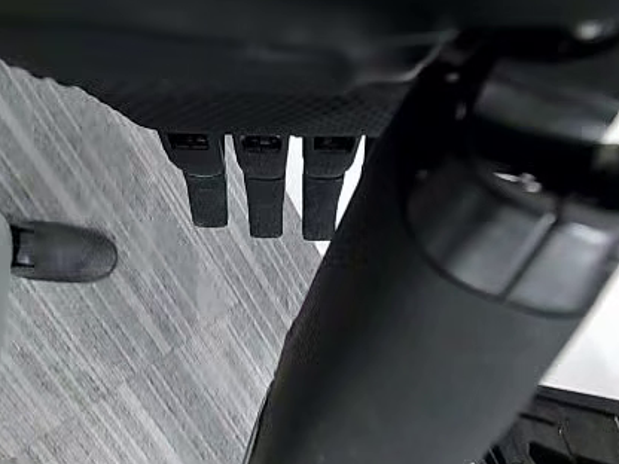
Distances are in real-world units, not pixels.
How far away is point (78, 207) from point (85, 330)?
0.148 metres

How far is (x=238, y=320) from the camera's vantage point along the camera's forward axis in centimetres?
60.2

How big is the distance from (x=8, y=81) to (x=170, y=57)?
58.1 centimetres

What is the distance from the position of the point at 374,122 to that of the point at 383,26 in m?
0.041

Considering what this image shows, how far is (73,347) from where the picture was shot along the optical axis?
0.509m

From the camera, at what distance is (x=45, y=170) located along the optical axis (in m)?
0.514

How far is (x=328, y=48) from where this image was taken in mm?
48

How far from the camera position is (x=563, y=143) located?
0.044 metres

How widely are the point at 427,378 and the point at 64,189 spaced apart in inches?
22.26

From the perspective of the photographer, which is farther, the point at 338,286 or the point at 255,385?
the point at 255,385

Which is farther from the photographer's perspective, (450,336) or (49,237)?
(49,237)

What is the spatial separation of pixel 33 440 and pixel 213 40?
59.0 cm

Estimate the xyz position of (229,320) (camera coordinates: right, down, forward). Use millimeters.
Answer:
(-108, 121, 596)

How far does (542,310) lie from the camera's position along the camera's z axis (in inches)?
1.73

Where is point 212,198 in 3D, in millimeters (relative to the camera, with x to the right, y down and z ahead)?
(-36, -12, 165)

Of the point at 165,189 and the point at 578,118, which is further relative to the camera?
the point at 165,189

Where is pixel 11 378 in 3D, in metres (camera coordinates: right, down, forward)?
(-0.335, 0.164, 0.477)

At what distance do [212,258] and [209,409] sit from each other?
0.203 metres

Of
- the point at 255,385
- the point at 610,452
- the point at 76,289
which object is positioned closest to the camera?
the point at 610,452

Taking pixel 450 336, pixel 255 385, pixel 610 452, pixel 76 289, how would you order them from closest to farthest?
pixel 450 336, pixel 610 452, pixel 76 289, pixel 255 385

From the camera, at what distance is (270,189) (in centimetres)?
15.6

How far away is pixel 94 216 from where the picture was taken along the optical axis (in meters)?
0.534

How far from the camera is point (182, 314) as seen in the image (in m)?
0.569
